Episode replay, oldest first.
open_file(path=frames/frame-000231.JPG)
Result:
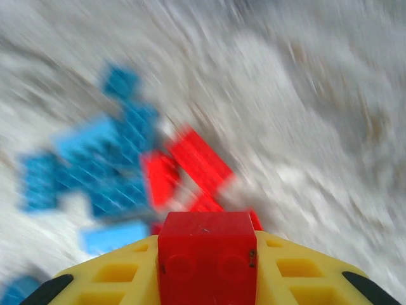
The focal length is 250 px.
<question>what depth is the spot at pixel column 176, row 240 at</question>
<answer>7.5 centimetres.</answer>
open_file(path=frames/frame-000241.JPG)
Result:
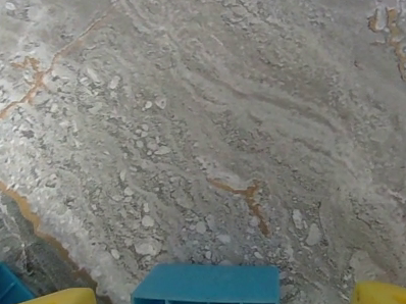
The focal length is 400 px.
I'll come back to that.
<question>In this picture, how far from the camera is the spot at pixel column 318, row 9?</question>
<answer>Looks like 9.6 centimetres.</answer>
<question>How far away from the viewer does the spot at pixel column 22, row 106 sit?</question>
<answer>The camera is 11.2 centimetres from the spot at pixel column 22, row 106.</answer>
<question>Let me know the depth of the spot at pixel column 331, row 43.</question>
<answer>About 9.6 centimetres from the camera.</answer>
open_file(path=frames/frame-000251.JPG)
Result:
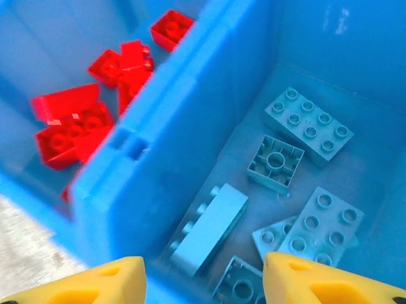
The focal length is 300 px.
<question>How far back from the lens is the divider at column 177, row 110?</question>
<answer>About 14.6 centimetres from the camera.</answer>
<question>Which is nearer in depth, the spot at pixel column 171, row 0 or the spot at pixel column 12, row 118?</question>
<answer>The spot at pixel column 12, row 118 is closest.</answer>
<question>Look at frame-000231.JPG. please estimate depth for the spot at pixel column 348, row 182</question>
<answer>It's about 21.9 centimetres away.</answer>
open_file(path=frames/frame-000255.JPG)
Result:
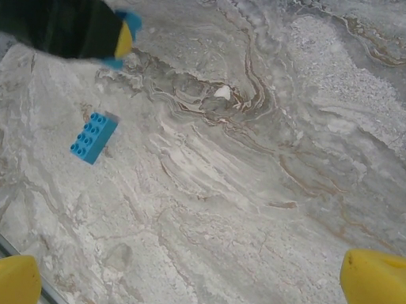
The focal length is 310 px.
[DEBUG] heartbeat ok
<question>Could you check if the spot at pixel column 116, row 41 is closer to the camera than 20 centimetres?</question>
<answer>No</answer>
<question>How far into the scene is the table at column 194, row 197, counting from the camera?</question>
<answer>I'd estimate 32.6 centimetres.</answer>
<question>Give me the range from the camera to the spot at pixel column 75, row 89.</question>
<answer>The spot at pixel column 75, row 89 sits about 47.7 centimetres away.</answer>
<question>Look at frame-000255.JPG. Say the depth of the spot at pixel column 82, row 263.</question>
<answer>About 34.7 centimetres.</answer>
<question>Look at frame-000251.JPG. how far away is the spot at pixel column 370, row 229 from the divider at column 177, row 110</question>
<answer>About 16.7 centimetres apart.</answer>
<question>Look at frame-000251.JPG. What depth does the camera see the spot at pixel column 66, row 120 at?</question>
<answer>Approximately 24.4 centimetres.</answer>
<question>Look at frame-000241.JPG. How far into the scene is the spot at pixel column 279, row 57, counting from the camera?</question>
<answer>It's about 9.8 centimetres away.</answer>
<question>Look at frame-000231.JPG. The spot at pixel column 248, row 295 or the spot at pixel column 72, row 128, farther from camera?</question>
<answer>The farther one is the spot at pixel column 72, row 128.</answer>
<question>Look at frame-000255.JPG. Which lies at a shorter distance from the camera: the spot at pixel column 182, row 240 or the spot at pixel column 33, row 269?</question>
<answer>It looks like the spot at pixel column 33, row 269 is nearer.</answer>
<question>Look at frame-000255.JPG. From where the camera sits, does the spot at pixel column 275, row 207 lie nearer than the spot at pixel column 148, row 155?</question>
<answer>Yes</answer>
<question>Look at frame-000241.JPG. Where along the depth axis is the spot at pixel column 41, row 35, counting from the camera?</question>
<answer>It's 10.9 centimetres away.</answer>
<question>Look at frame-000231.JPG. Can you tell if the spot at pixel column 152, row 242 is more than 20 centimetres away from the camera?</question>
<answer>No</answer>
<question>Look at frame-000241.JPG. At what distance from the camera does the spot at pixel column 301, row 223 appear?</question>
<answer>10.1 centimetres from the camera.</answer>
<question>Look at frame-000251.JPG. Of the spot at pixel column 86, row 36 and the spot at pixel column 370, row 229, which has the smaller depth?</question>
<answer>That would be the spot at pixel column 370, row 229.</answer>
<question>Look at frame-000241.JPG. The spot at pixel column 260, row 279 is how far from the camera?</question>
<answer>I'd estimate 9.3 centimetres.</answer>
